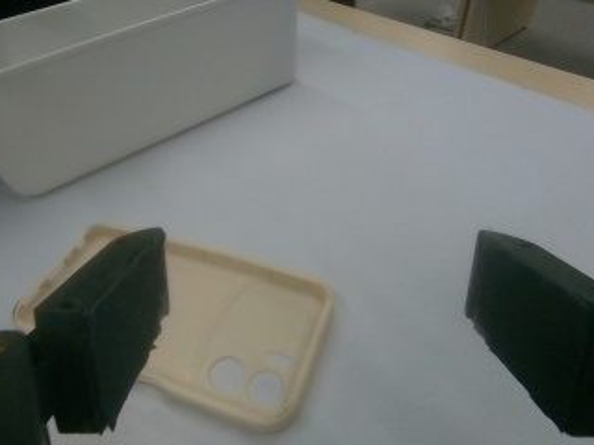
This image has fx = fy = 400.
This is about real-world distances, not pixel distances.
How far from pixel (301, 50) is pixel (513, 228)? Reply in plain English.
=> Measured point to point, pixel (513, 228) and pixel (301, 50) are 28.1 cm apart.
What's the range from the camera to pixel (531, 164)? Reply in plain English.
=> The scene depth at pixel (531, 164) is 27.6 cm.
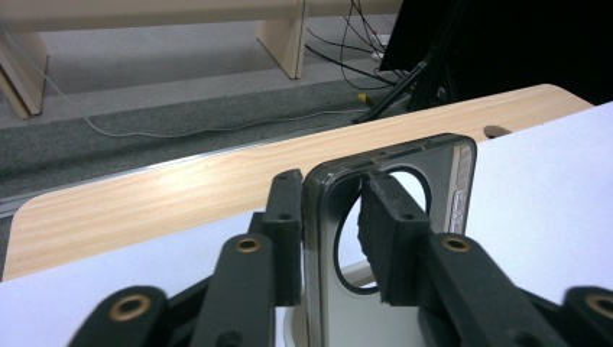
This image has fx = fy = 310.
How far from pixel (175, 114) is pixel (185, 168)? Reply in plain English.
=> Measured point to point, pixel (185, 168) and pixel (175, 114) are 118.4 cm apart.
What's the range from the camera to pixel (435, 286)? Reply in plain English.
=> The scene depth at pixel (435, 286) is 6.5 cm.
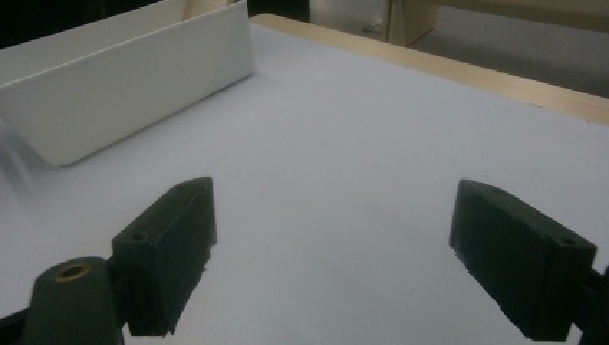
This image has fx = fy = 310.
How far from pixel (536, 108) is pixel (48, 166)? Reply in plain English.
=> Measured point to point, pixel (48, 166) and pixel (536, 108) are 49.0 cm apart.
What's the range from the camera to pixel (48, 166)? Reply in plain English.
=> The scene depth at pixel (48, 166) is 31.4 cm.
